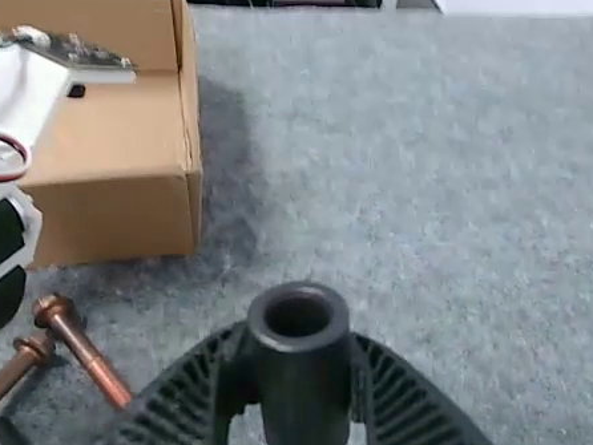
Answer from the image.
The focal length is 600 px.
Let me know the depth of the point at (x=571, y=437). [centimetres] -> 28.2
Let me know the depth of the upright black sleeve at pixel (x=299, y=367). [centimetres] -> 11.3
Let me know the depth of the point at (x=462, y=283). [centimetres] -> 33.9
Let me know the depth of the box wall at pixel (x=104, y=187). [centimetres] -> 29.6
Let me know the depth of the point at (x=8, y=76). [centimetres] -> 24.9
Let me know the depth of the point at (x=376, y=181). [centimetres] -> 39.1
